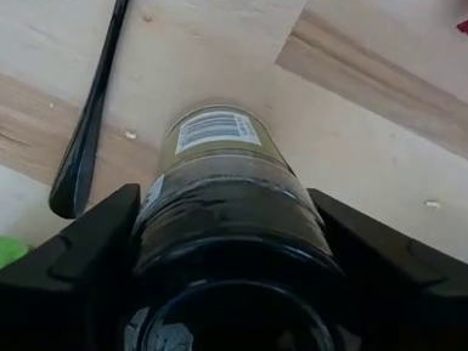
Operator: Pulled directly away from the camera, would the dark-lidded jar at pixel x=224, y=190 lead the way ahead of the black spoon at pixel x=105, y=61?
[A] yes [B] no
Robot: [B]
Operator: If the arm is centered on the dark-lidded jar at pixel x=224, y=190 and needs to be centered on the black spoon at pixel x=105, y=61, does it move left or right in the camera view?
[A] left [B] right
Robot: [A]
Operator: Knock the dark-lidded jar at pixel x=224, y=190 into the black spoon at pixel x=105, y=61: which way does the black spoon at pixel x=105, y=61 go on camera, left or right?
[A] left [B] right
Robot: [A]
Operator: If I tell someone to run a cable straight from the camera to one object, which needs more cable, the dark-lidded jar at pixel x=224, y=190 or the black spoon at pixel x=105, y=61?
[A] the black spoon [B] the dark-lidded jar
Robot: [A]
